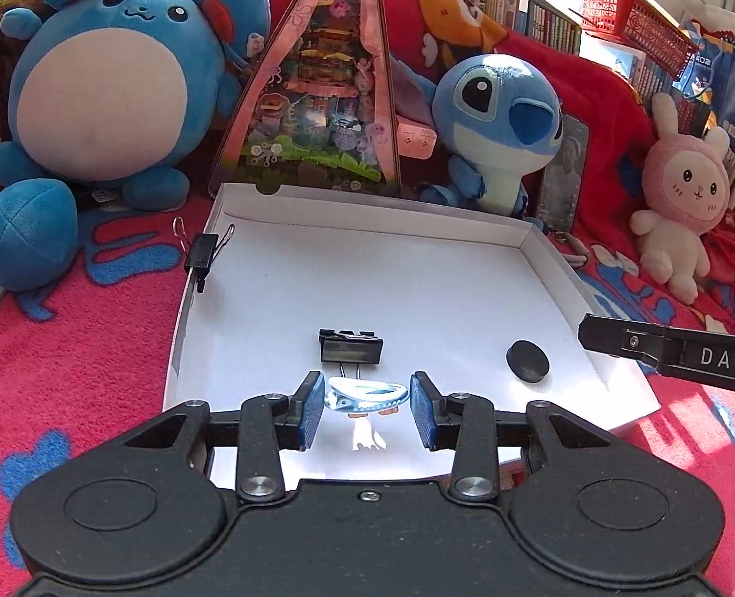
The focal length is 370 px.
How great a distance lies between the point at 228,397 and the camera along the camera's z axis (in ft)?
0.556

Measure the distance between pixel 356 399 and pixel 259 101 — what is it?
9.84 inches

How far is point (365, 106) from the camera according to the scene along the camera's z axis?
27.8cm

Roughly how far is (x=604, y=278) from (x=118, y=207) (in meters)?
0.524

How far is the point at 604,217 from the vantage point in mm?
457

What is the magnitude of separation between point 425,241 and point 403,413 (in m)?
0.177

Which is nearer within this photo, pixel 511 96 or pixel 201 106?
pixel 201 106

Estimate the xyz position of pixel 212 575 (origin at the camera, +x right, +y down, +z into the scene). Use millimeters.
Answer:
(-22, 40, 37)

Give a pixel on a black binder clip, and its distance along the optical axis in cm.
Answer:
(352, 348), 19.8 cm

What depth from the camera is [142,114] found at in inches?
8.17

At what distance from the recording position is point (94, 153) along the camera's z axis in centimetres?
20.4

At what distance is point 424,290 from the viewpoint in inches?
10.70

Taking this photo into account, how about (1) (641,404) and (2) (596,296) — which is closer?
(1) (641,404)

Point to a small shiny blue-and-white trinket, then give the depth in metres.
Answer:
(367, 395), 0.148 metres

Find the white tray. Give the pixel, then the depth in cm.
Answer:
[529, 238], 34.8 cm

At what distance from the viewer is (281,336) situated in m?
0.207

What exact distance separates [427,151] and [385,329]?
0.640 feet

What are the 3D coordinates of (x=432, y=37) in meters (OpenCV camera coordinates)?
(0.071, -0.284, 0.321)

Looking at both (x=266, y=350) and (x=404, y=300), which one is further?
(x=404, y=300)

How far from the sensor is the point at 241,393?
0.173 meters
